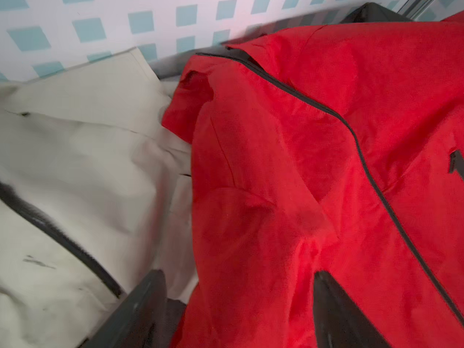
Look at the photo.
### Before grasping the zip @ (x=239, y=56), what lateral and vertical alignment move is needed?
0.4 cm right and 3.8 cm up

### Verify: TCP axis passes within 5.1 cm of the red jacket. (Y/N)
N

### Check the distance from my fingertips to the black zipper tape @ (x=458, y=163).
About 36.7 cm

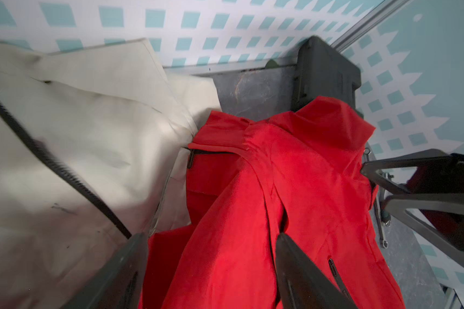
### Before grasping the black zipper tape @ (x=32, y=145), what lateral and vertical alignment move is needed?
16.8 cm left and 0.7 cm up

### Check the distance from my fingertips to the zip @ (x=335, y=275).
About 40.2 cm

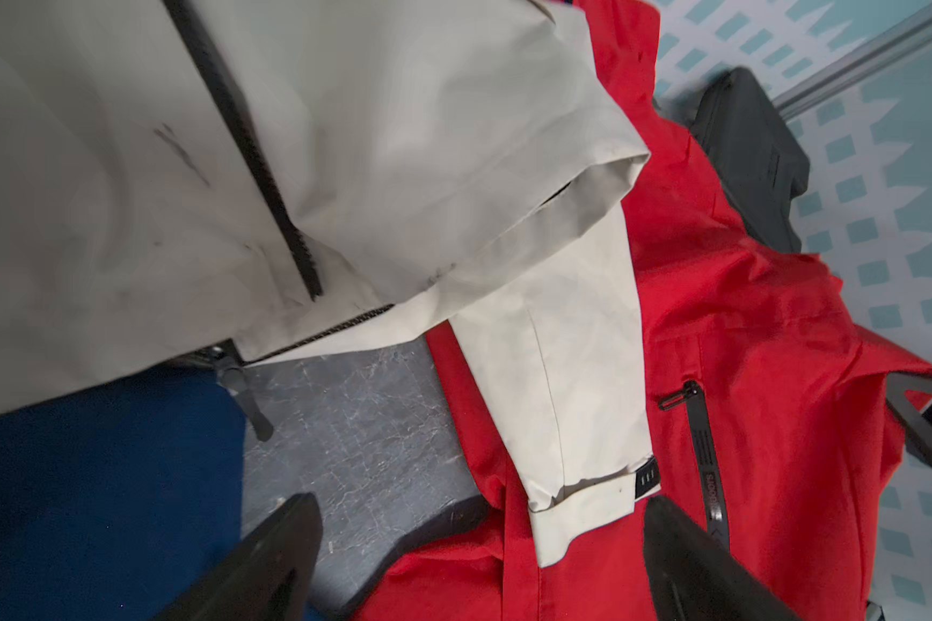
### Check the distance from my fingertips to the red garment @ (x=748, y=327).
About 30.2 cm

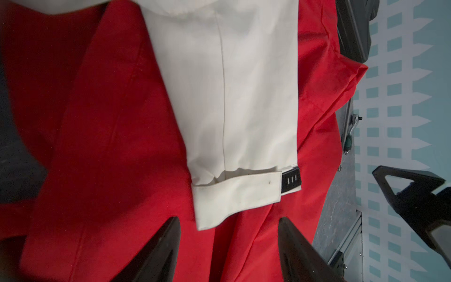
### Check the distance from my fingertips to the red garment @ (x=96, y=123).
About 9.9 cm

